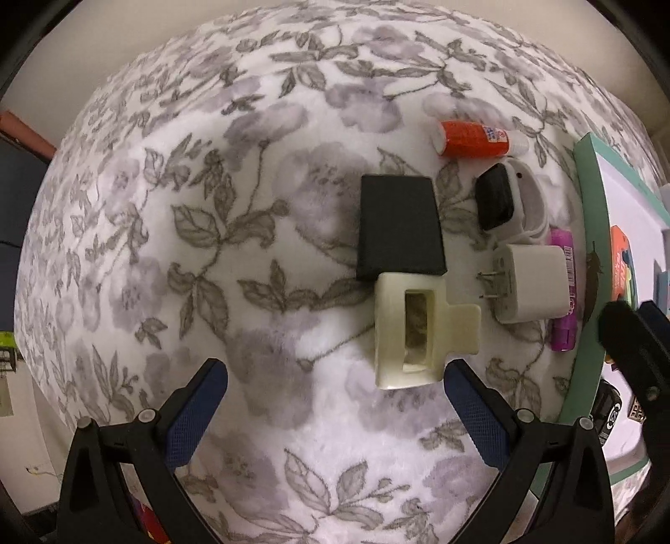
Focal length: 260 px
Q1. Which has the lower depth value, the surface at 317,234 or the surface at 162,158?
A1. The surface at 317,234

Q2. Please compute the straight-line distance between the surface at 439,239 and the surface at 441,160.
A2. Around 0.071 metres

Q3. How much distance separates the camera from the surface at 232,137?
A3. Around 0.163 metres

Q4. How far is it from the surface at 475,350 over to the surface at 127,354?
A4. Around 0.236 metres

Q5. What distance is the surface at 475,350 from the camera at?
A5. Around 0.108 metres

